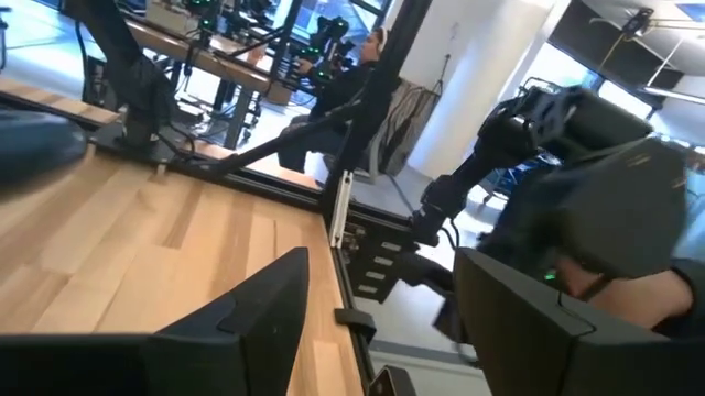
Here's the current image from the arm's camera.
What distance is the surface at (106, 290) from the camera at? Answer in a sentence. Answer: The camera sees the surface at (106, 290) at a depth of 15.0 inches.
From this vantage point, how far off is the surface at (449, 372)? Answer in a sentence. Answer: Measured from the camera, the surface at (449, 372) is 72.8 inches away.
What's the z-distance of the surface at (506, 373) from the camera? Answer in a sentence. Answer: From the lens, the surface at (506, 373) is about 3.1 inches away.
Seen from the camera, which is farther off, the surface at (68, 185) or the surface at (186, 289)? Answer in a sentence. Answer: As for the surface at (68, 185) and the surface at (186, 289), the farther away is the surface at (68, 185).
How far back from the lens is the surface at (269, 146)? Answer in a sentence. Answer: In this image, the depth of the surface at (269, 146) is roughly 26.8 inches.
